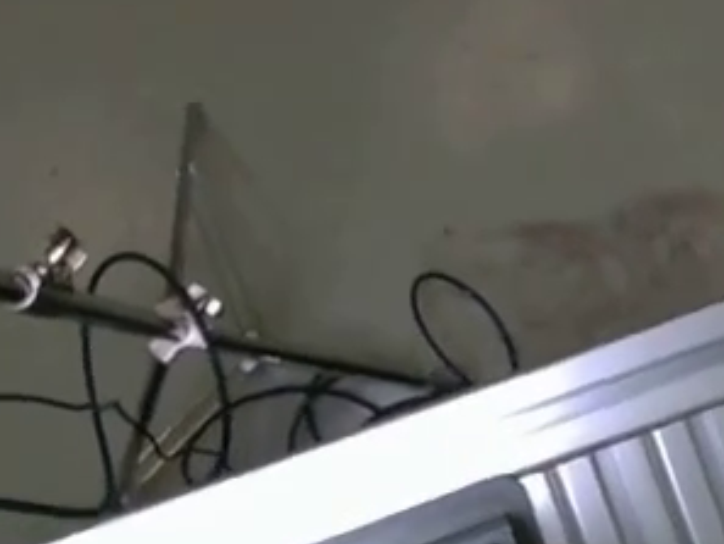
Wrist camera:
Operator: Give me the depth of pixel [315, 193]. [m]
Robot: approximately 1.260m
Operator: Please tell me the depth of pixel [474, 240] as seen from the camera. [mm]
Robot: approximately 1227mm
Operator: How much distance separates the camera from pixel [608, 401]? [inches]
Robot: approximately 14.2in
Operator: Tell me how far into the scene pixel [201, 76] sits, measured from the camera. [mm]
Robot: approximately 1306mm
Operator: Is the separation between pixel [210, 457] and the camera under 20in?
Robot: no
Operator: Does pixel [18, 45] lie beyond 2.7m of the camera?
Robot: no
